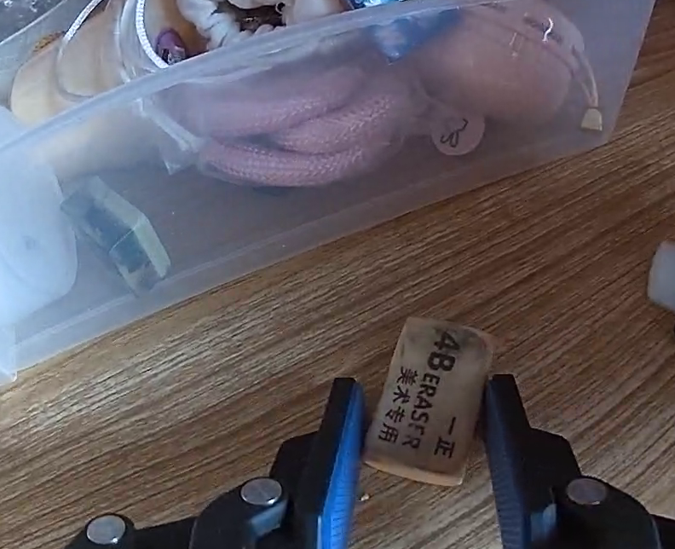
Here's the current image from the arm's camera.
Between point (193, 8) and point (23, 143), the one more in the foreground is point (23, 143).
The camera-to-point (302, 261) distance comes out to 17 centimetres.
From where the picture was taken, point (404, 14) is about 11 centimetres away.
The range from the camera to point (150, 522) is 12 centimetres.
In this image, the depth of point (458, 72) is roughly 13 centimetres.
